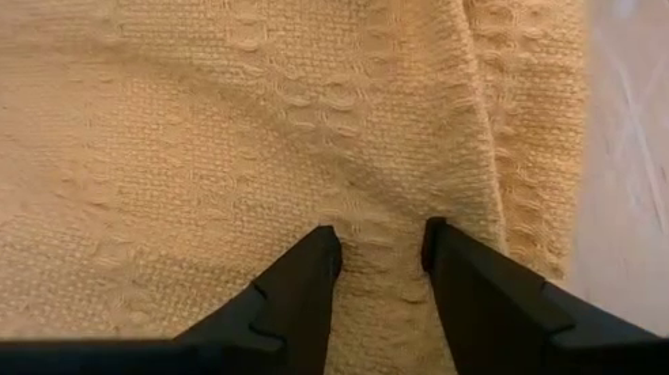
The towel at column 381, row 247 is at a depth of 11.0 cm.
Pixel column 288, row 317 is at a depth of 6.2 cm.
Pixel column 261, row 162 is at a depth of 11.7 cm.
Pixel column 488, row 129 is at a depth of 10.3 cm.
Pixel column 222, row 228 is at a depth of 11.6 cm.
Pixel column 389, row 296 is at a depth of 10.8 cm.
